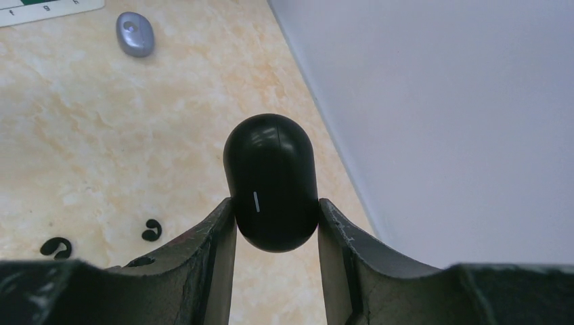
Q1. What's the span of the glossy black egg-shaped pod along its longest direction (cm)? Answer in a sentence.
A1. The estimated length of the glossy black egg-shaped pod is 6.2 centimetres.

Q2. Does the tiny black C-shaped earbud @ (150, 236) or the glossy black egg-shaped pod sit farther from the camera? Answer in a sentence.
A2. Seen from the camera, of the tiny black C-shaped earbud @ (150, 236) and the glossy black egg-shaped pod the further one is the tiny black C-shaped earbud.

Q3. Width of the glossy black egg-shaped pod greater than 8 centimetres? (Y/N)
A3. N.

